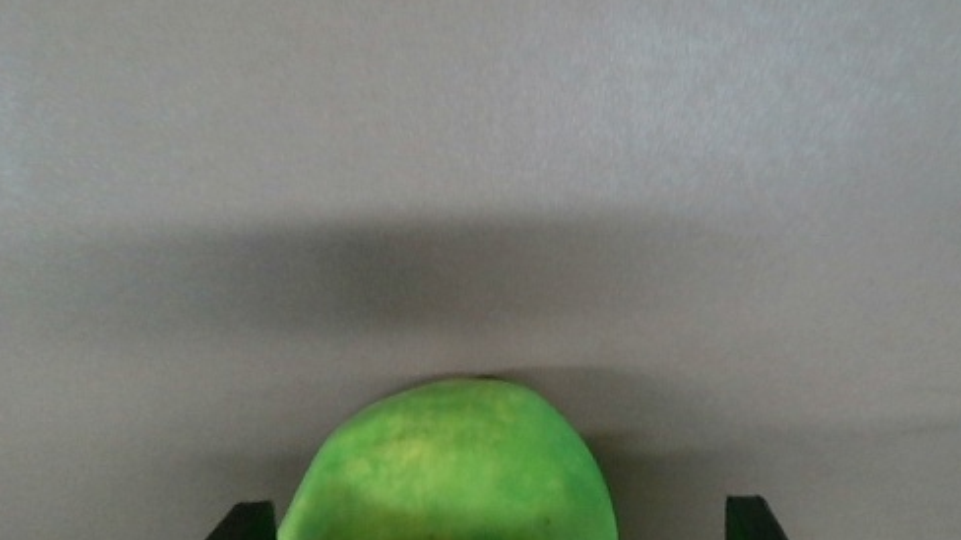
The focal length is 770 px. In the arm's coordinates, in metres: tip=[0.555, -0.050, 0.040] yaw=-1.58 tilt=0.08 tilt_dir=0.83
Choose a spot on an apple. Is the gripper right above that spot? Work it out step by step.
Apple: at (449, 539)
Spot straight below the gripper: (501, 513)
Error right in the image ~ -0.008 m
Error up in the image ~ 0.003 m
Image right, in the arm's axes = (cos(yaw), sin(yaw)) = (cos(-1.58), sin(-1.58)) = (-0.009, -1.000)
Image up, in the arm's axes = (-sin(yaw), cos(yaw)) = (1.000, -0.009)
Move = error right * image right + error up * image up = -0.008 * (-0.009, -1.000) + 0.003 * (1.000, -0.009) = (0.003, 0.008) m
Goal = tip + move = (0.555, -0.050) + (0.003, 0.008) = (0.558, -0.042) m
Distance to move = sqrt(0.003**2 + 0.008**2) = 0.009 m
Lined up (within 0.02 m)? 0.009 < 0.02, so yes
